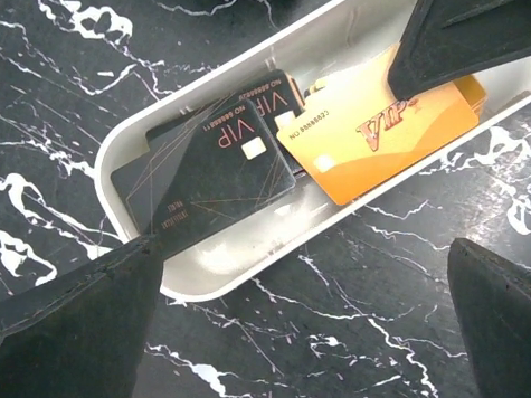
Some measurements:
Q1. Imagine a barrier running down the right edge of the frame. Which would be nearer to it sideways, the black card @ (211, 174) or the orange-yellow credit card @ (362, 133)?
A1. the orange-yellow credit card

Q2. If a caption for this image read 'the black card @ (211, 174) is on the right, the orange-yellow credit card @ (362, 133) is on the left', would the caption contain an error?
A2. yes

